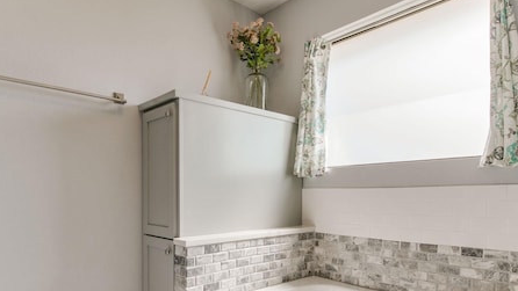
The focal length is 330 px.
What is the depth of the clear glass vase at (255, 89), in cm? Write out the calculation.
Endpoints: (257, 73), (255, 107)
Real size ~ 26.7 cm
Size in pixels = sqrt((257 - 255)**2 + (107 - 73)**2) = 34 px
Depth = focal length * real size / size in pixels = 330 * 26.7 / 34 = 259.1 cm
